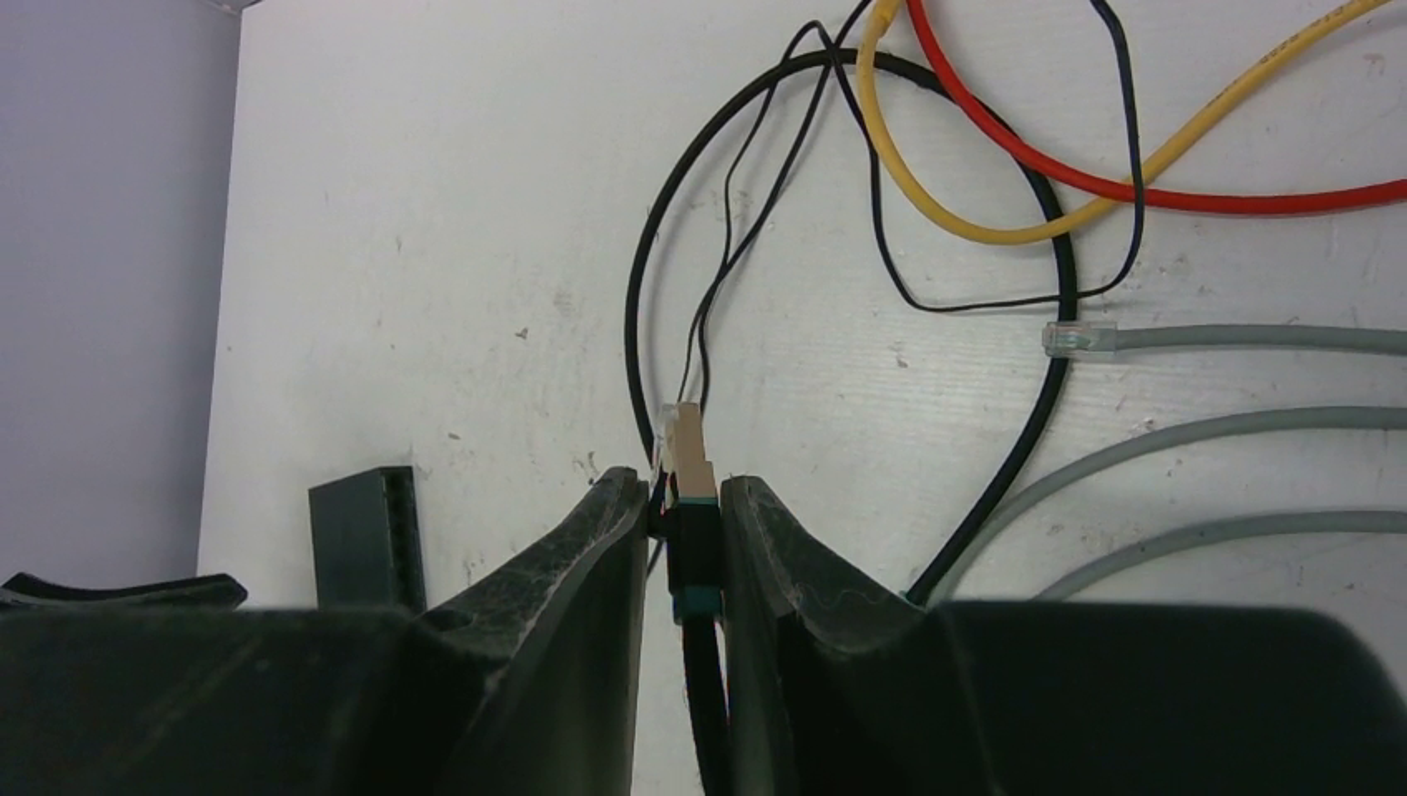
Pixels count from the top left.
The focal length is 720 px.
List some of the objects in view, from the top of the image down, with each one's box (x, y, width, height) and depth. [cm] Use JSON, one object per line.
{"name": "thin black wire", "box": [908, 0, 239, 605], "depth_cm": 28.0}
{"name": "black rectangular box", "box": [309, 466, 117, 148], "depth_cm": 48.8}

